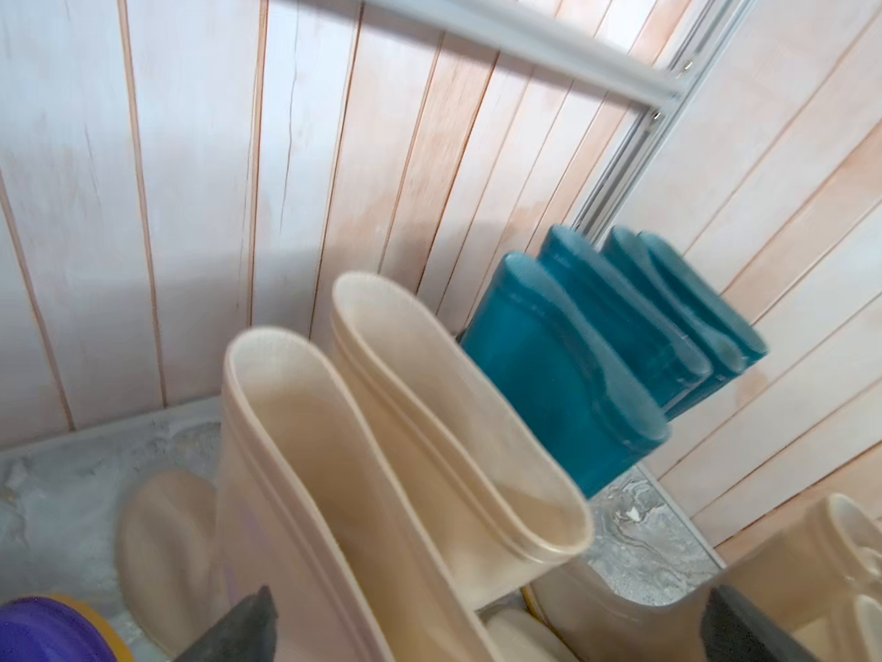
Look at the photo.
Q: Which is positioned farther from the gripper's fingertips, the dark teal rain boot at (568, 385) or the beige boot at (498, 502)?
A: the dark teal rain boot
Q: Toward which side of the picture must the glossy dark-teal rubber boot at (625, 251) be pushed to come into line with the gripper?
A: left
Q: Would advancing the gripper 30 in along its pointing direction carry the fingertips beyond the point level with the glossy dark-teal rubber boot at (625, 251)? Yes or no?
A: yes
